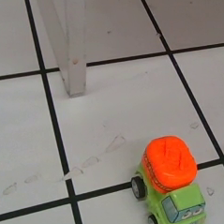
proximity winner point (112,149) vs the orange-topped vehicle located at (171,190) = orange-topped vehicle located at (171,190)
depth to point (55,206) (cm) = 21.6
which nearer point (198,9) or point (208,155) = point (208,155)
